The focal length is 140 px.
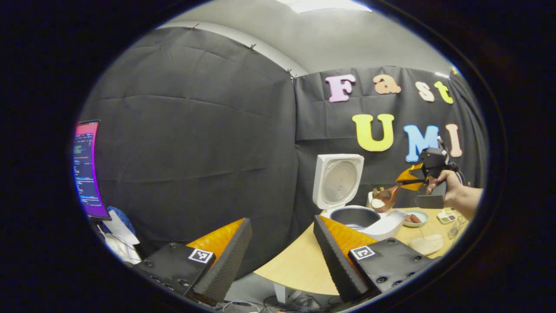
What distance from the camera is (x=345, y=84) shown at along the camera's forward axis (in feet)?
3.313

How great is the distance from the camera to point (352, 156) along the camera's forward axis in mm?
521

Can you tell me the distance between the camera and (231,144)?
756 millimetres

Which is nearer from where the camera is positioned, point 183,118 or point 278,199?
point 183,118

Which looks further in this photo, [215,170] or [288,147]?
[288,147]

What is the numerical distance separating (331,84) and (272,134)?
2.676ft

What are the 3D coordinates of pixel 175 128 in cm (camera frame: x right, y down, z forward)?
(-46.0, -15.2, 47.8)

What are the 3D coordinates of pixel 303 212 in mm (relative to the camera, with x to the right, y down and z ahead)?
(233, 567, 1173)

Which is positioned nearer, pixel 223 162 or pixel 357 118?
pixel 223 162

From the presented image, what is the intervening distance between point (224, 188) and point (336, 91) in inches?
50.30

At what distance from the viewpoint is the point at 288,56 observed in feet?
7.052

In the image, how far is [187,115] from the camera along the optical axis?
0.519m

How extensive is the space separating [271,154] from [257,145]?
6.08 inches

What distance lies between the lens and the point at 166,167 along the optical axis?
454 millimetres

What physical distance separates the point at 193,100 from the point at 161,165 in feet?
1.249

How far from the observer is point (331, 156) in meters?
0.498

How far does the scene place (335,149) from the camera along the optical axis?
1.056 metres
